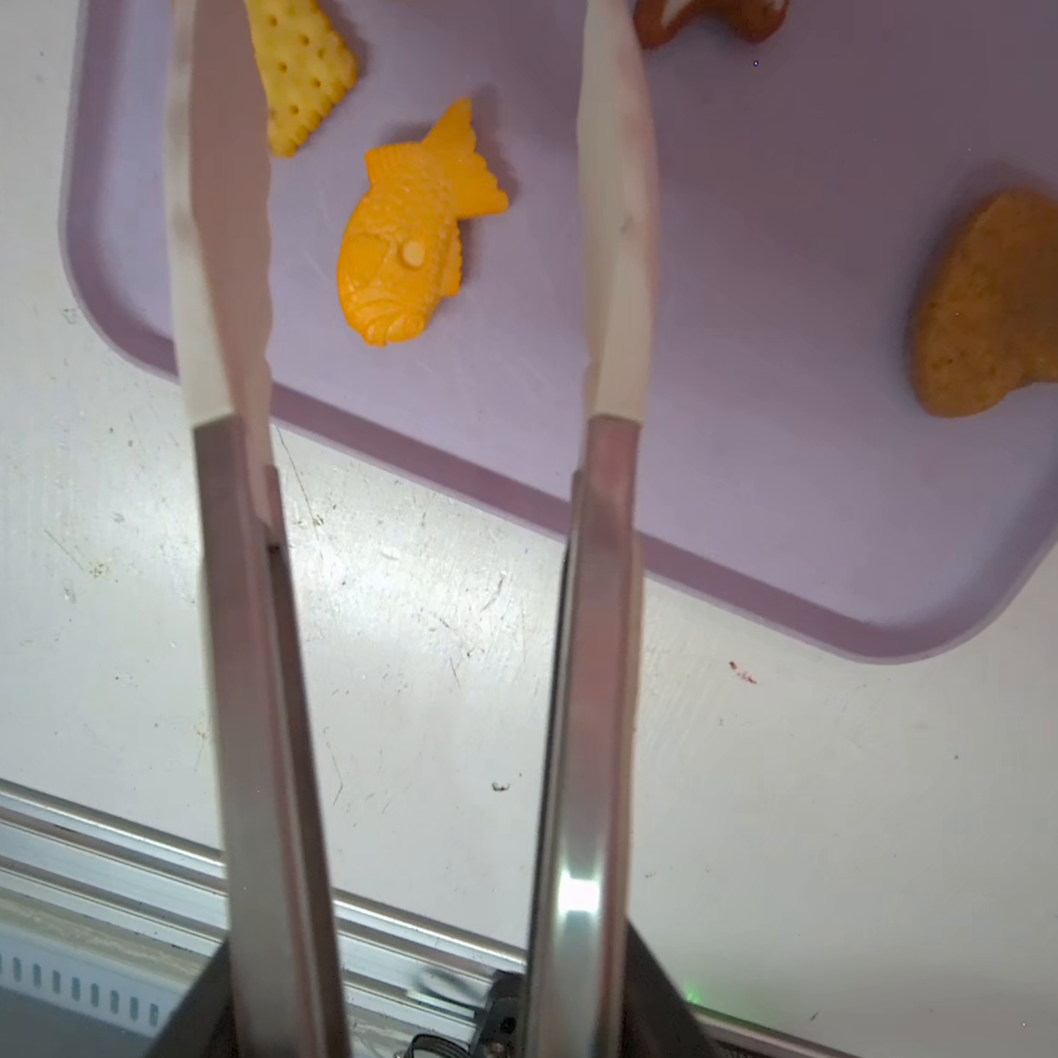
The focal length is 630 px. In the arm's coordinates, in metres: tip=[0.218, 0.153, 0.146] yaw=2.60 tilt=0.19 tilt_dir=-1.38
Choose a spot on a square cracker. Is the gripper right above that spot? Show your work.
Square cracker: pixel (298, 71)
Where the gripper would land: (494, 575)
Error right in the picture ≈ -0.059 m
Error up in the picture ≈ 0.144 m
Picture right, in the arm's axes = (cos(yaw), sin(yaw)) = (cos(2.60), sin(2.60)) = (-0.857, 0.516)
Picture up, in the arm's axes = (-sin(yaw), cos(yaw)) = (-0.516, -0.857)
Move = error right * picture right + error up * picture up = -0.059 * (-0.857, 0.516) + 0.144 * (-0.516, -0.857) = (-0.024, -0.154) m
Target = tip + move = (0.218, 0.153) + (-0.024, -0.154) = (0.194, -0.001) m
Distance to move = sqrt((-0.024)^2 + (-0.154)^2) = 0.156 m
Lined up (within 0.02 m)? 0.156 >= 0.02, so no
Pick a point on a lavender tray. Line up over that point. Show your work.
Lavender tray: pixel (829, 483)
Where the gripper would land: (494, 575)
Error right in the picture ≈ 0.108 m
Error up in the picture ≈ 0.036 m
Picture right, in the arm's axes = (cos(yaw), sin(yaw)) = (cos(2.60), sin(2.60)) = (-0.857, 0.516)
Picture up, in the arm's axes = (-sin(yaw), cos(yaw)) = (-0.516, -0.857)
Move = error right * picture right + error up * picture up = 0.108 * (-0.857, 0.516) + 0.036 * (-0.516, -0.857) = (-0.111, 0.025) m
Target = tip + move = (0.218, 0.153) + (-0.111, 0.025) = (0.107, 0.178) m
Distance to move = sqrt((-0.111)^2 + 0.025^2) = 0.114 m
Lined up before the move (within 0.02 m)? 0.114 >= 0.02, so no
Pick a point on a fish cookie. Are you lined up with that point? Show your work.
Fish cookie: pixel (408, 237)
Where the gripper would land: (494, 575)
Error right in the picture ≈ -0.027 m
Error up in the picture ≈ 0.103 m
Picture right, in the arm's axes = (cos(yaw), sin(yaw)) = (cos(2.60), sin(2.60)) = (-0.857, 0.516)
Picture up, in the arm's axes = (-sin(yaw), cos(yaw)) = (-0.516, -0.857)
Move = error right * picture right + error up * picture up = -0.027 * (-0.857, 0.516) + 0.103 * (-0.516, -0.857) = (-0.030, -0.102) m
Target = tip + move = (0.218, 0.153) + (-0.030, -0.102) = (0.188, 0.051) m
Distance to move = sqrt((-0.030)^2 + (-0.102)^2) = 0.106 m
Lined up (within 0.02 m)? 0.106 >= 0.02, so no
